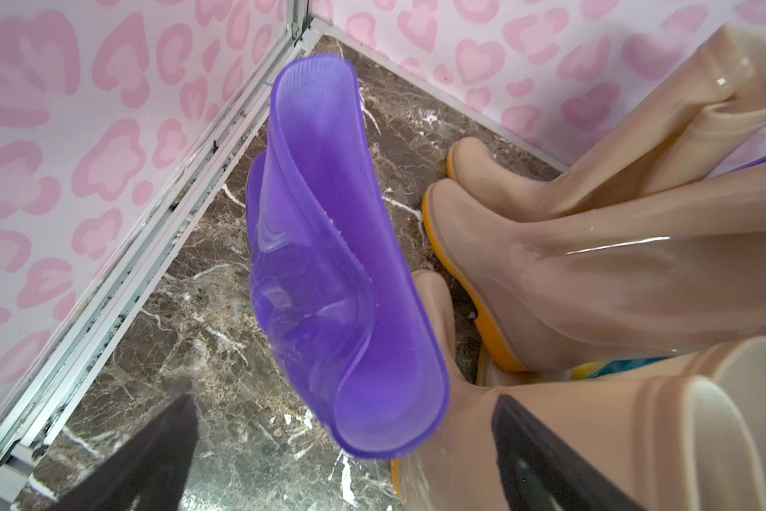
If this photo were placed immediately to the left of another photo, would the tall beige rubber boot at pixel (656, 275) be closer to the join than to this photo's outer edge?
Yes
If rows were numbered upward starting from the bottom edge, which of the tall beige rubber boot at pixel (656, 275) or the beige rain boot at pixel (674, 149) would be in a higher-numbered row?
The beige rain boot
